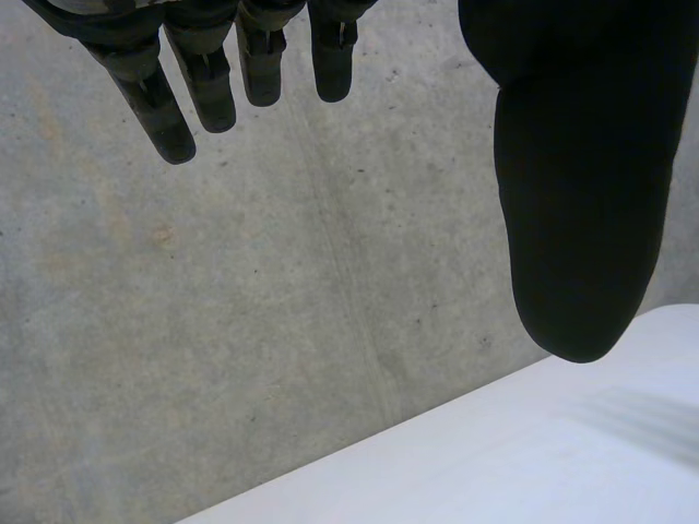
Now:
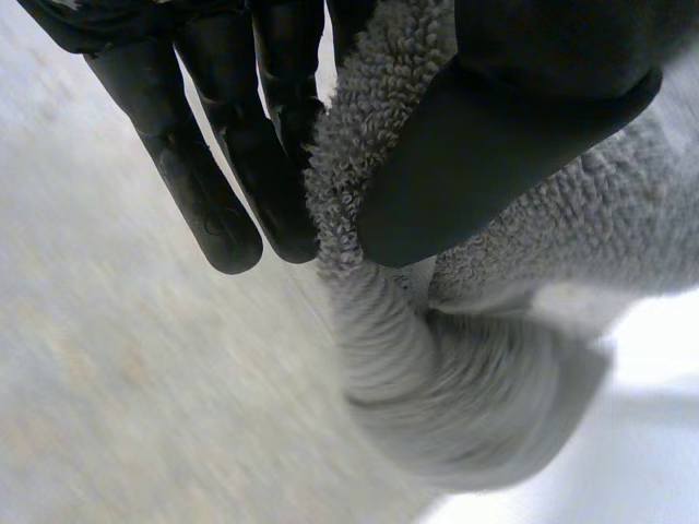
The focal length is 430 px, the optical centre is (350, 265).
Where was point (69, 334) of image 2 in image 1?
[114, 192]
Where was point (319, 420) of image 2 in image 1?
[303, 329]
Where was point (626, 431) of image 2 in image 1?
[558, 416]
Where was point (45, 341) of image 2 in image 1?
[94, 192]
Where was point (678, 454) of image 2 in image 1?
[589, 443]
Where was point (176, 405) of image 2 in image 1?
[188, 279]
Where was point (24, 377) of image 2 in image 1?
[72, 217]
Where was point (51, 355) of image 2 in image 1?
[97, 206]
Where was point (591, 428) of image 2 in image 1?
[532, 407]
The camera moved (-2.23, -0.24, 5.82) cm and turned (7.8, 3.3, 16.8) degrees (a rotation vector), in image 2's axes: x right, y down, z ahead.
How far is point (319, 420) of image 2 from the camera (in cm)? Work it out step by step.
In image 1: (303, 329)
Lens distortion: small
Without the rotation = (303, 329) rotated by (-7.8, -3.3, -16.8) degrees = (306, 405)
Parallax in y = 405 − 420 = -15 px
Pixels from centre = 405 − 265 = 140 px
Depth = (focal length × move down − pixels from centre × move ahead) ÷ parallax = (430 × (-0.24) − 140 × 5.82) ÷ (-15) = (-103.2 − 814.8) ÷ (-15) = -918 ÷ (-15) = 61.2 cm
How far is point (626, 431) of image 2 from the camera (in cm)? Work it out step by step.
In image 1: (558, 416)
Lens distortion: small
Without the rotation = (558, 416) rotated by (-7.8, -3.3, -16.8) degrees = (581, 413)
Parallax in x = 581 − 626 = -45 px
Pixels from centre = 581 − 350 = 231 px
Depth = (focal length × move right − pixels from centre × move ahead) ÷ parallax = (430 × (-2.23) − 231 × 5.82) ÷ (-45) = (-958.9 − 1344.42) ÷ (-45) = -2303.32 ÷ (-45) = 51.2 cm
